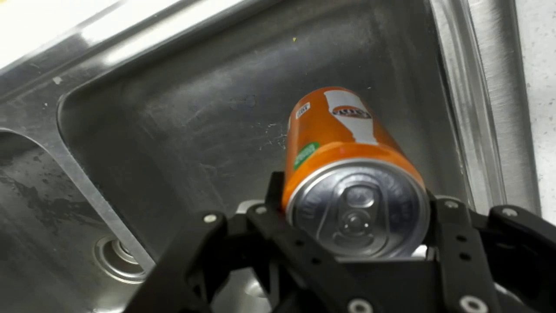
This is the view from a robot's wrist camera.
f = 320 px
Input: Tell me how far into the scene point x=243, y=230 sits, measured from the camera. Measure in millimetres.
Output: Estimated at 118 millimeters.
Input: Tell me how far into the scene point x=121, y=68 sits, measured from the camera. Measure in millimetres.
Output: Estimated at 285 millimeters.
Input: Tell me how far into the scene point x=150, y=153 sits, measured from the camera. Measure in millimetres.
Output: Estimated at 422 millimeters.
